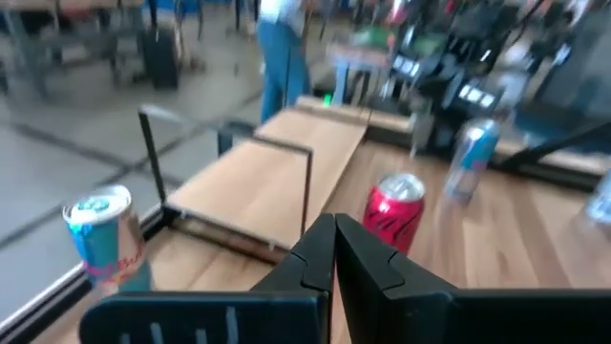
<question>If I'm looking through this camera, how far away is the spot at (x=92, y=59)? Use metres. Roughly is fine.</question>
<answer>3.30m</answer>
<question>Where along the depth axis is the spot at (x=326, y=247), counting from the camera? Use metres. Roughly is fine.</question>
<answer>0.08m</answer>
<question>How far off is the spot at (x=367, y=308) from whoever took this picture? Use metres. Roughly is fine.</question>
<answer>0.07m</answer>
<question>If you measured straight from the spot at (x=102, y=168) to the spot at (x=543, y=161) with a ruler, what would you get? Use metres. Roughly is fine.</question>
<answer>2.28m</answer>
